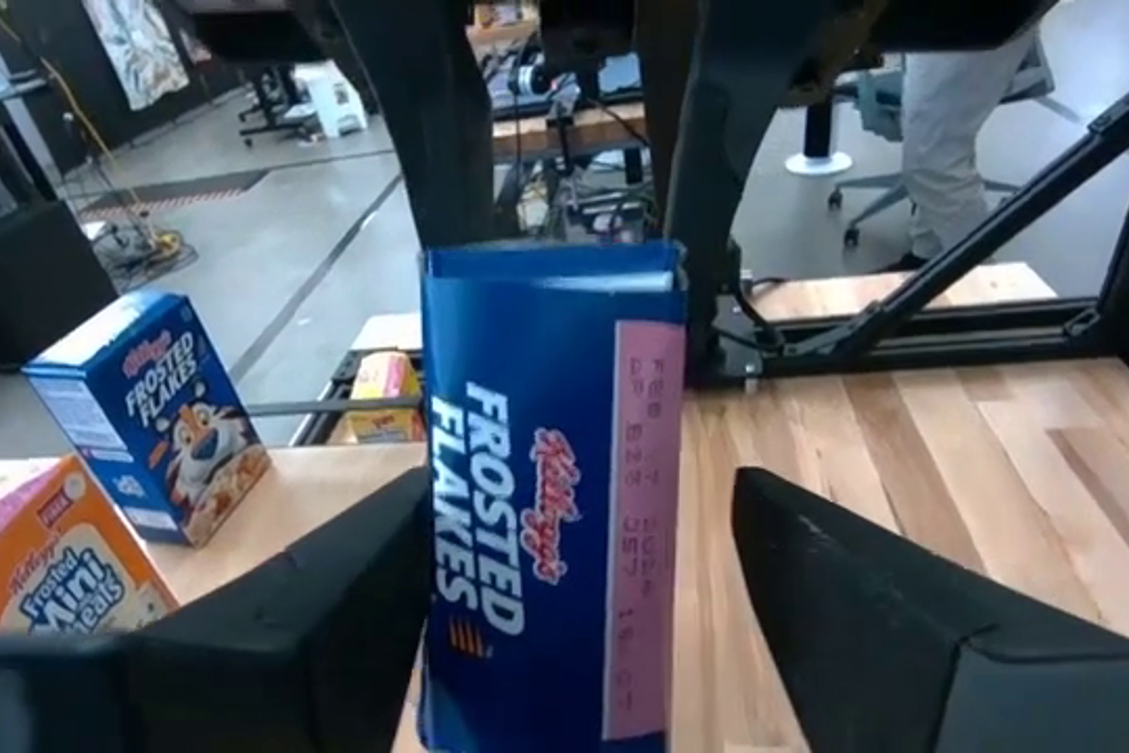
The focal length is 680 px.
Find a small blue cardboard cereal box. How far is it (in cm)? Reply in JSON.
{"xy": [132, 383], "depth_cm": 32.8}
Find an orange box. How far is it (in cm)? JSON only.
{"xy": [15, 555], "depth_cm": 22.2}
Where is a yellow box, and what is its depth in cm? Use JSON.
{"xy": [387, 375], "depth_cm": 52.9}
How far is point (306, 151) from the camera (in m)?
5.335
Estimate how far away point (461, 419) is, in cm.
8.6
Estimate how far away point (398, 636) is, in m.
0.084
